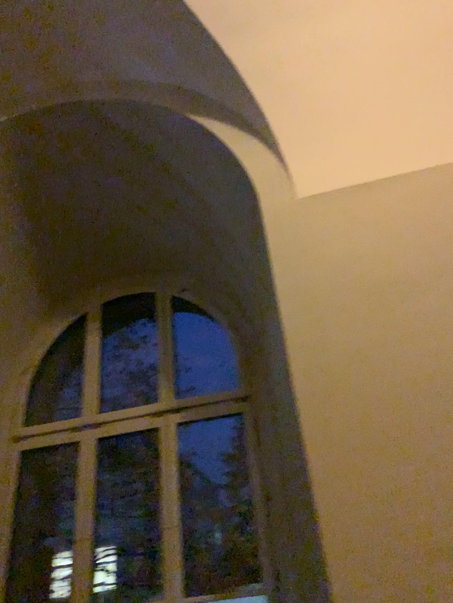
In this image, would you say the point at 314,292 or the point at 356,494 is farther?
the point at 314,292

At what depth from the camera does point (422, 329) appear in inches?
64.5

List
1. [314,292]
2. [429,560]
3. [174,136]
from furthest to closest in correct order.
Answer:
[174,136] → [314,292] → [429,560]

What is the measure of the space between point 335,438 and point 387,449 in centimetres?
15

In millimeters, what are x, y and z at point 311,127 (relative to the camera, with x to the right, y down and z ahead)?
(366, -716, 2137)

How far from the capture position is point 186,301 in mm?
3738

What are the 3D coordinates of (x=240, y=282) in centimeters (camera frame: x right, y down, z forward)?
(9, -7, 295)

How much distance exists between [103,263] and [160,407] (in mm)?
1173

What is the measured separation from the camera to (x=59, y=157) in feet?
9.88

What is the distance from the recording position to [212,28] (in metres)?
2.22

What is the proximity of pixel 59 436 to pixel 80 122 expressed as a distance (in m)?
1.95

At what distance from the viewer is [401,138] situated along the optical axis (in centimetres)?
205

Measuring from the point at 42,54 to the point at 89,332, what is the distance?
1795 mm

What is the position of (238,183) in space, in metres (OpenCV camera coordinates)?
(0.06, -0.51, 2.29)

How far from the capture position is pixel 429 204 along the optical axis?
74.0 inches

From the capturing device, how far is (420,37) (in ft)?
6.93

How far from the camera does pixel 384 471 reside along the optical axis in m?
1.44

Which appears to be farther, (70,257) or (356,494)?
(70,257)

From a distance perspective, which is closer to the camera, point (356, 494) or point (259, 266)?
point (356, 494)

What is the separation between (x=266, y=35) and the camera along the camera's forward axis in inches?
86.3

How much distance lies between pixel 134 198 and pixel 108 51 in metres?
0.86

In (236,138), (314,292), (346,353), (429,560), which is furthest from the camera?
(236,138)

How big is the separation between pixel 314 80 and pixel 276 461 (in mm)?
1953
